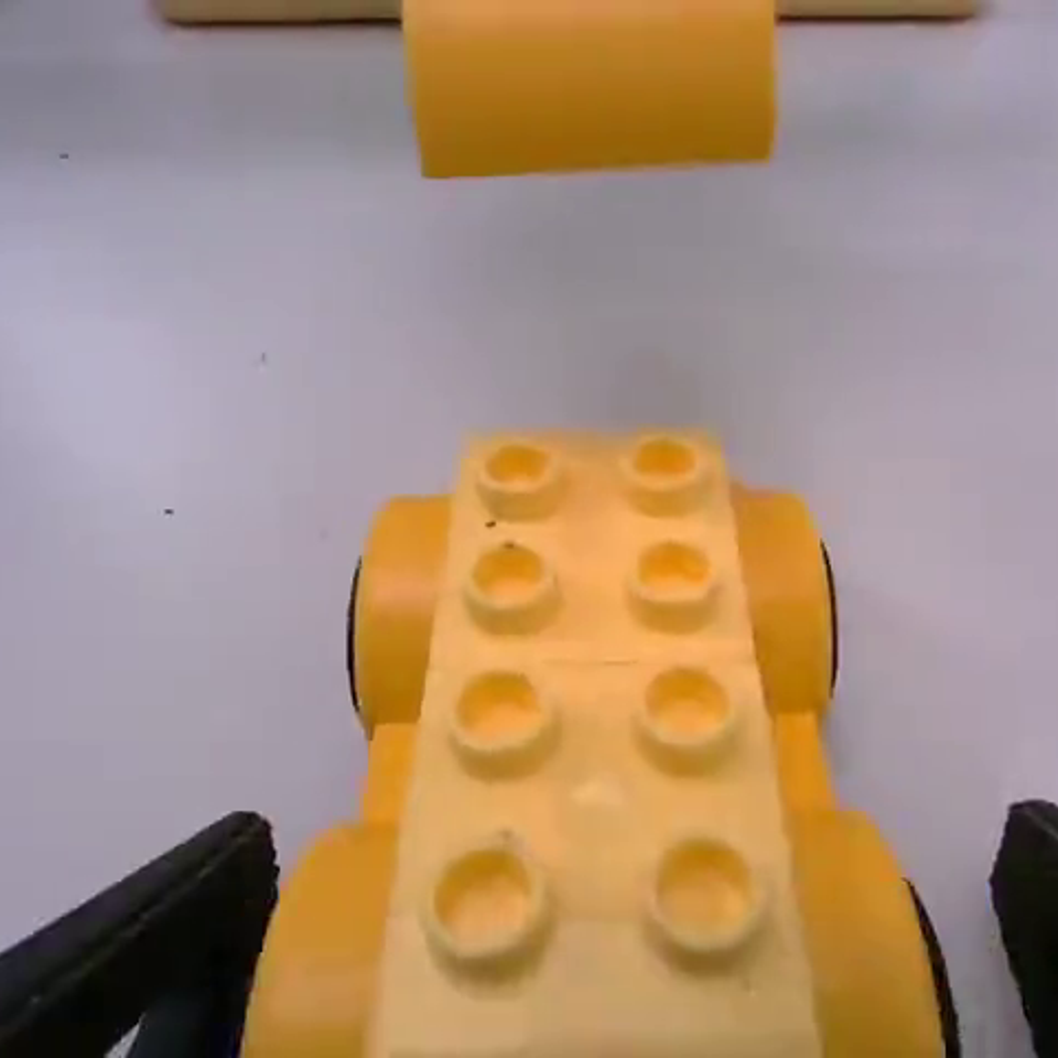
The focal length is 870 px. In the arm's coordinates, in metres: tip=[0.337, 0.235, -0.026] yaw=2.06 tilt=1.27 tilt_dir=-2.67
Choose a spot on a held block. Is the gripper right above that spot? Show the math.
Held block: pixel (596, 827)
Spot straight below the gripper: (641, 856)
Error right in the image ~ -0.004 m
Error up in the image ~ -0.010 m (as if seen from straight overhead; perspective puts the point's pixel above the landing spot)
Image right, in the arm's axes = (cos(yaw), sin(yaw)) = (cos(2.06), sin(2.06)) = (-0.470, 0.883)
Image up, in the arm's axes = (-sin(yaw), cos(yaw)) = (-0.883, -0.470)
Move = error right * image right + error up * image up = -0.004 * (-0.470, 0.883) + (-0.010) * (-0.883, -0.470) = (0.011, 0.001) m
New position = tip + move = (0.337, 0.235) + (0.011, 0.001) = (0.348, 0.236) m
Length of the move = sqrt(0.011**2 + 0.001**2) = 0.011 m
Lined up (within 0.02 m)? 0.011 < 0.02, so yes
